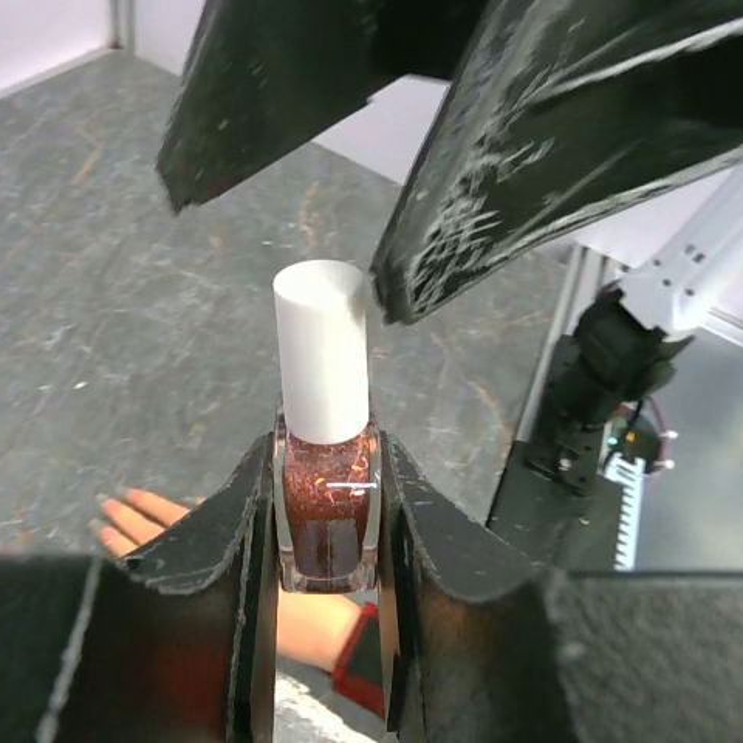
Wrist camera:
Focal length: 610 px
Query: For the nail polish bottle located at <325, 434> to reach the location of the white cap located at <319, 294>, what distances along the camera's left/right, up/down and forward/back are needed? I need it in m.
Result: 0.001m to the left, 0.023m up and 0.011m back
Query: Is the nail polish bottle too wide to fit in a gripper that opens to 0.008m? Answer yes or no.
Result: yes
